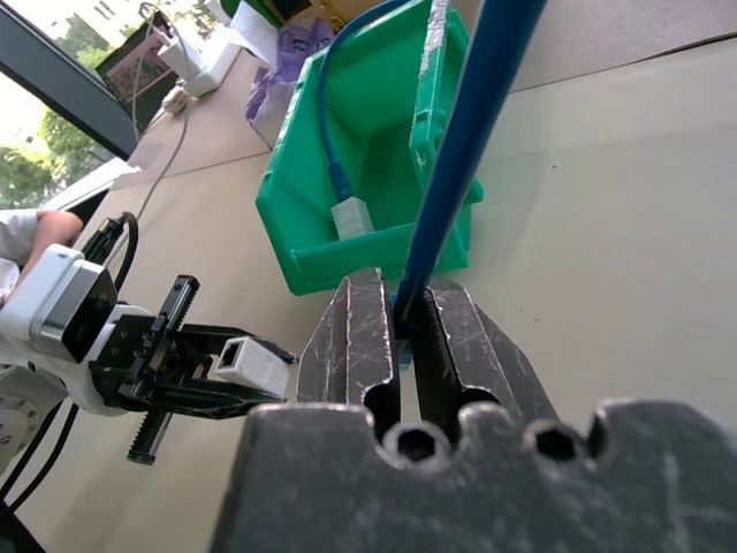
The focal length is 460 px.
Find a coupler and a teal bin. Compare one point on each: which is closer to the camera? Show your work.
Coupler: at (248, 361), depth ~ 22.7 cm
Teal bin: at (380, 248), depth ~ 25.4 cm
Comparison: 22.7 < 25.4
Closer to the camera: coupler
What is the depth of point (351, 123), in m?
0.346
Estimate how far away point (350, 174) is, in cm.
33.9
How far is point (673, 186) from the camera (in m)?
0.210
